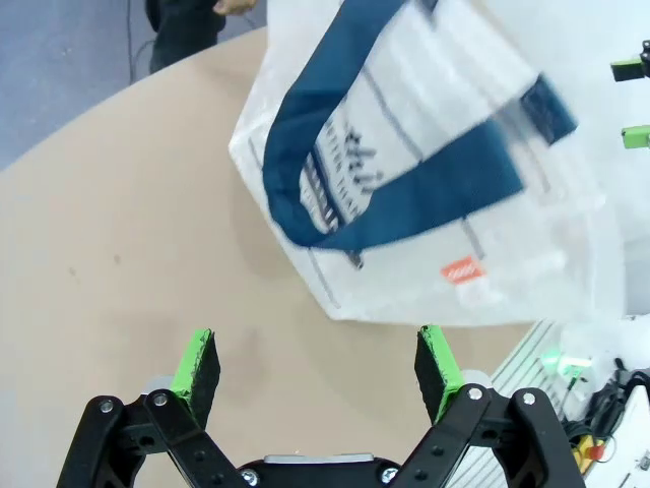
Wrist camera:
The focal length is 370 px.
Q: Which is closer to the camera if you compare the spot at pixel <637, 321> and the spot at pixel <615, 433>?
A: spot at pixel <637, 321>
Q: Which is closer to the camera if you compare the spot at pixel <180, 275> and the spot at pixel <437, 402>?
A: spot at pixel <437, 402>
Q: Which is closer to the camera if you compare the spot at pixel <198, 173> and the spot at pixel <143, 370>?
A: spot at pixel <143, 370>
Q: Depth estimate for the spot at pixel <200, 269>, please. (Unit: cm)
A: 39.1
